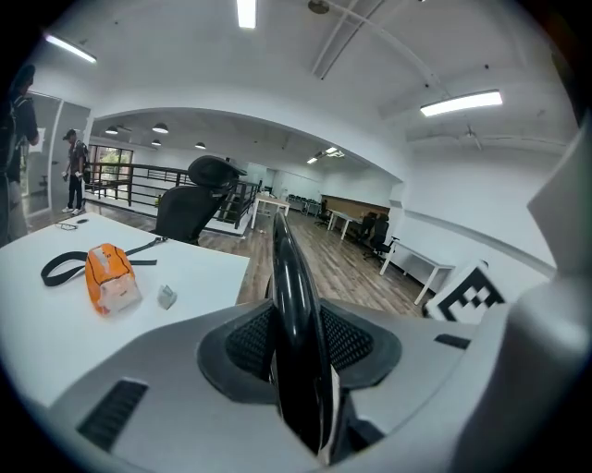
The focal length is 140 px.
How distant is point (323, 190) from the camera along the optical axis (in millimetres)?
5274

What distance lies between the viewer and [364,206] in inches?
177.93

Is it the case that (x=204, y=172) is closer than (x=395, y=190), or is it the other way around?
(x=204, y=172)

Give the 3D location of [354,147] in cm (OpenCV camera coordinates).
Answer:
(116.5, -167.9, 239.3)

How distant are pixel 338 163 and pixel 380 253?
11.935 feet

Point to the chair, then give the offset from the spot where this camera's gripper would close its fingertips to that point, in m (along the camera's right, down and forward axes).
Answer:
(189, 212), offset (-0.494, -0.139, 0.429)

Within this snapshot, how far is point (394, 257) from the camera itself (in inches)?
121.61

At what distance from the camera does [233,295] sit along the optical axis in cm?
28.7

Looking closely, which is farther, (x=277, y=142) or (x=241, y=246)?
(x=277, y=142)

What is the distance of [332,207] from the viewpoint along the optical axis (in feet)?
19.195

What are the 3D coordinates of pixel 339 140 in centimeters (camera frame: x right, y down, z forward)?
(81.5, -172.8, 230.3)

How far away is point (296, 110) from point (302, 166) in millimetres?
2756

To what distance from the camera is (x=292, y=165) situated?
184.11 inches

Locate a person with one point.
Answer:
(72, 172)

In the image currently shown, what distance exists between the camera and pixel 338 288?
1749 mm

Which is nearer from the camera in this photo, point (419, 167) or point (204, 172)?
point (204, 172)

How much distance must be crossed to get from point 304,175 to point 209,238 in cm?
393.6

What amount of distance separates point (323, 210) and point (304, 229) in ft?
5.432

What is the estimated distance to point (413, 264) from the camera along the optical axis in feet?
8.421
